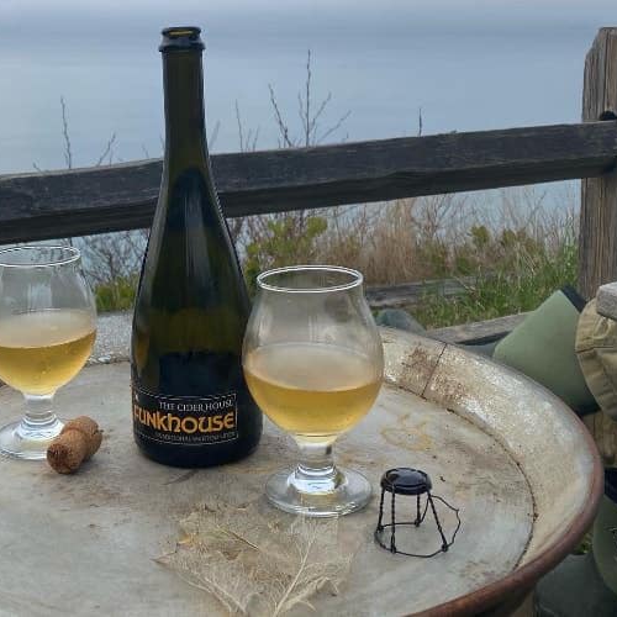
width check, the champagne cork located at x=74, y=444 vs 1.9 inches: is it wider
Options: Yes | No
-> No
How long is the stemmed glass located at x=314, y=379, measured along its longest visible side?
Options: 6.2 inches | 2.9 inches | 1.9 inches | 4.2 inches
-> 6.2 inches
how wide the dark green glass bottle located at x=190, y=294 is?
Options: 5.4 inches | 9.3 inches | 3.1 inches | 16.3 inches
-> 3.1 inches
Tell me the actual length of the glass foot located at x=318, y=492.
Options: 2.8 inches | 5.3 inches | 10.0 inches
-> 2.8 inches
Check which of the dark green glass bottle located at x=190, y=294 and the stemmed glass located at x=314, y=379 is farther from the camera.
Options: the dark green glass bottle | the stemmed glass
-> the dark green glass bottle
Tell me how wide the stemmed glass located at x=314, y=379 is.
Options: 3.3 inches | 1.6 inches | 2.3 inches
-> 3.3 inches
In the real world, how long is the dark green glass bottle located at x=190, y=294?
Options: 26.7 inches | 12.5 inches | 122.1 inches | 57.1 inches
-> 12.5 inches
